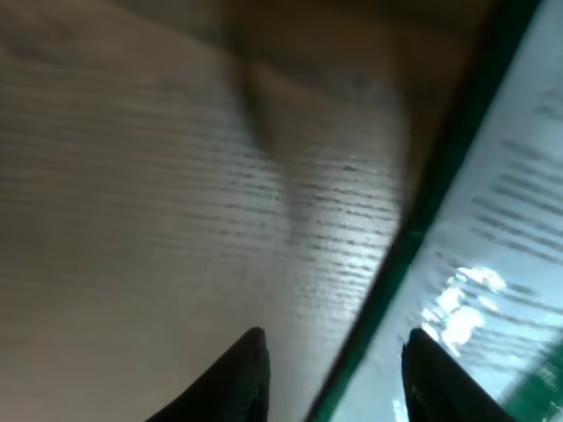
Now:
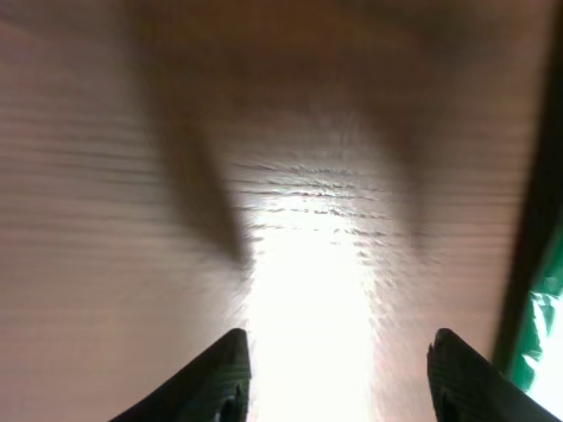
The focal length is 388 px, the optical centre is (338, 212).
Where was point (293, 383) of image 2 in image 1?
hidden
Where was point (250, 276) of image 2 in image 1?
[440, 300]
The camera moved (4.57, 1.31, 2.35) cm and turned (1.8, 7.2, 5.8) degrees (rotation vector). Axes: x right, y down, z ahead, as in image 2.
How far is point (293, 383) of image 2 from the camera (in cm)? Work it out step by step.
Same point in image 1: hidden, so can't triangulate
Estimated depth ≈ 13.1 cm
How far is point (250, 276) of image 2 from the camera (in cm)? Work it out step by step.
Same point in image 1: (440, 300)
Lens distortion: small
Corrected for the turn = (440, 300) rotated by (-1.8, -7.2, -5.8) degrees = (399, 302)
Parallax in x = 399 - 250 = 149 px
Pixels from centre = 399 - 338 = 61 px
Depth = (focal length × move right - pixels from centre × move ahead) / parallax = (388 × 4.57 - 61 × 2.35) / 149 = (1773.16 - 143.35) / 149 = 1629.81 / 149 = 10.9 cm
